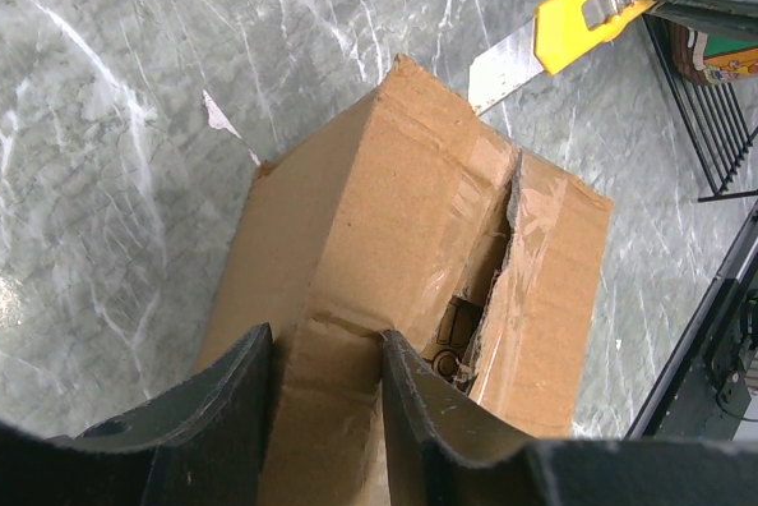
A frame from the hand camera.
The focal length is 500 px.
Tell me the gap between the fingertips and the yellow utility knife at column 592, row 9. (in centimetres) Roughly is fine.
14 cm
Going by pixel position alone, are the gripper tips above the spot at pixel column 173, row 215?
no
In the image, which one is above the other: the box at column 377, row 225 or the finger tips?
the box at column 377, row 225
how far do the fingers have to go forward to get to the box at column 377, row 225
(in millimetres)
23 mm
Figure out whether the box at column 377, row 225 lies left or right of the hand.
right
